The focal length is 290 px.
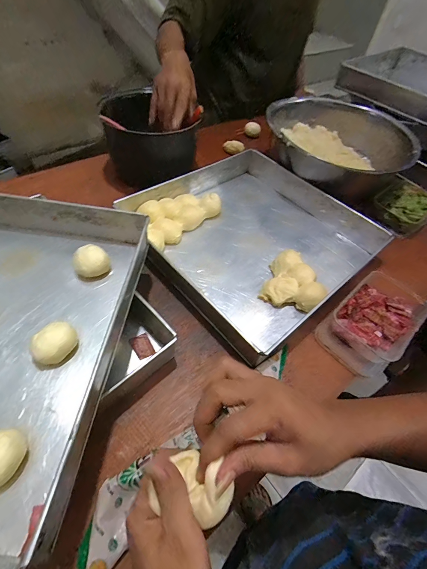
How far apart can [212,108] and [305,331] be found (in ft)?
3.06

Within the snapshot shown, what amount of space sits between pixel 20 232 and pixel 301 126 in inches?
32.52

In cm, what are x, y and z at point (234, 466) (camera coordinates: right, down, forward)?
(1.4, 12.5, 19.7)

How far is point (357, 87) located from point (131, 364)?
112.1cm

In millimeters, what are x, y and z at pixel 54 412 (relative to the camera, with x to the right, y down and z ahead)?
(-180, 146, 326)

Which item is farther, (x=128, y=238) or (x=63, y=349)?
(x=128, y=238)

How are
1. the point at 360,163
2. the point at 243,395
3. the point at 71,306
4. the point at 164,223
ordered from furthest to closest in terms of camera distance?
the point at 360,163 → the point at 164,223 → the point at 71,306 → the point at 243,395

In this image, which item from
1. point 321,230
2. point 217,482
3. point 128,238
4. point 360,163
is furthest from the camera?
point 360,163

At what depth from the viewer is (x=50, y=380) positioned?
0.35 m

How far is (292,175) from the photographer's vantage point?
71.2 centimetres

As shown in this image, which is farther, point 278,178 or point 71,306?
point 278,178

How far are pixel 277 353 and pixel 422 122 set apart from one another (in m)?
0.83

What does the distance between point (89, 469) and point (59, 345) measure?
6.08 inches

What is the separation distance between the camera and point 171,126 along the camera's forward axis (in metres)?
0.63

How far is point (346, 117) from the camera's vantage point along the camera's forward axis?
88.1 centimetres

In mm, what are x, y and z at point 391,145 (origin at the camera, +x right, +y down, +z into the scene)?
(523, -410, 843)

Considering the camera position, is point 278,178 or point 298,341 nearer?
point 298,341

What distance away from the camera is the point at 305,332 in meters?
0.50

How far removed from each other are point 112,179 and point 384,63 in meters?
1.18

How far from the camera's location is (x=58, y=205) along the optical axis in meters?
0.45

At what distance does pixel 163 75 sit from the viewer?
0.62m

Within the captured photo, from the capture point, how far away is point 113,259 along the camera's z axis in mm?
466

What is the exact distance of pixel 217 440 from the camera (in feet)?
0.66
